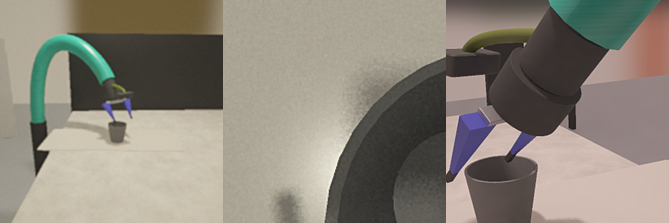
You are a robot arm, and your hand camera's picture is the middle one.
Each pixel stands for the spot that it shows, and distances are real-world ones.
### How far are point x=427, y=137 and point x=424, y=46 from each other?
1.5 inches

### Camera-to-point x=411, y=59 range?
7.6 inches

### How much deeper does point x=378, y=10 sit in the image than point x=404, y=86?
3.3 inches

